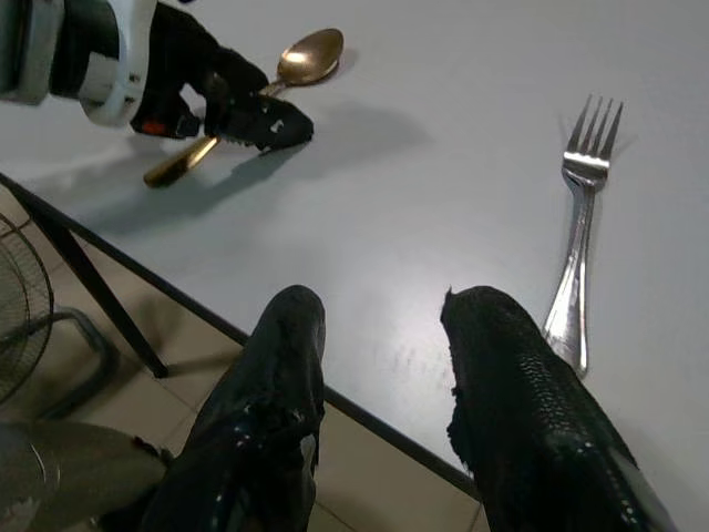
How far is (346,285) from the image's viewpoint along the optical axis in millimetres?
216

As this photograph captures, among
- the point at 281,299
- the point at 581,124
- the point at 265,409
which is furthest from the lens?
the point at 581,124

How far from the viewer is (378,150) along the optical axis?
10.55 inches

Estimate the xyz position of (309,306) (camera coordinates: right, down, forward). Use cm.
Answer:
(-0.9, 0.9, 9.3)

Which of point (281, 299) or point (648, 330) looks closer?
point (281, 299)

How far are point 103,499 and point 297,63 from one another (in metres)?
0.427

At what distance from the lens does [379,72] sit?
0.314m

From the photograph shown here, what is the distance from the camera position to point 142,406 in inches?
33.23

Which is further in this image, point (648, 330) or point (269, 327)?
point (648, 330)

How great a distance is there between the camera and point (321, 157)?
0.269 meters

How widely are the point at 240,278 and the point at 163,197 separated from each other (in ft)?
0.275

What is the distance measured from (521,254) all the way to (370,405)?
0.100 metres

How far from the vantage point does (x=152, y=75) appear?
0.221m

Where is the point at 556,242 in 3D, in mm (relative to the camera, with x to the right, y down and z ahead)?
(97, -10, 214)

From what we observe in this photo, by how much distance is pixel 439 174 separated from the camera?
250 mm

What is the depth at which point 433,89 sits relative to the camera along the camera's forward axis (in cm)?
29.8

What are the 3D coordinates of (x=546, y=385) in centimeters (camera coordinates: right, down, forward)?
(2.7, 1.7, 6.3)

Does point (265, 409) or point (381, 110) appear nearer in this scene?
point (265, 409)

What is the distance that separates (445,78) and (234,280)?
19.9 cm

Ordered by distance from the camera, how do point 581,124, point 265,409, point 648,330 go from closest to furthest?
point 265,409 → point 648,330 → point 581,124

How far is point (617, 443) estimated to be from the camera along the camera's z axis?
58mm

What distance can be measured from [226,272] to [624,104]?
25.7 cm

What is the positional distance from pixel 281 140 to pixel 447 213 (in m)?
0.112
